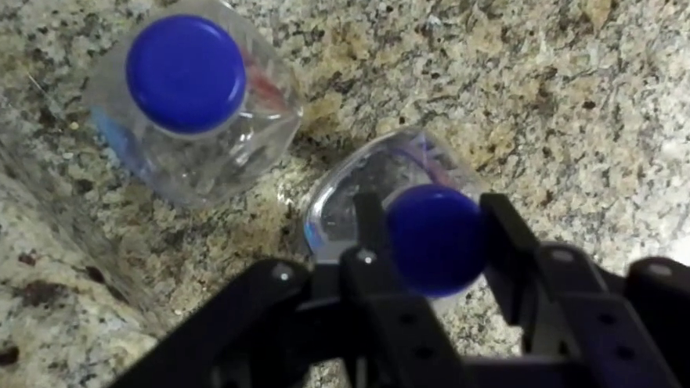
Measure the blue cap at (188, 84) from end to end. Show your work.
Physical size ≈ 3.0 cm
Opposite edges: (171, 16), (200, 132)
Size in the image = √((200 - 171)² + (132 - 16)²) = 120 px
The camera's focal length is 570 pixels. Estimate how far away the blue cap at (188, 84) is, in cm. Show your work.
Depth = focal length · physical size / size in the image = 570 · 3.0 / 120 = 14.2 cm
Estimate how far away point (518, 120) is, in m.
0.352
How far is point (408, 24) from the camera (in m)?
0.341
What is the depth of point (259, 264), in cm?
12.5
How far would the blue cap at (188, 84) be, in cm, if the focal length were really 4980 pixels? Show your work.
Depth = focal length · physical size / size in the image = 4980 · 3.0 / 120 = 124.5 cm
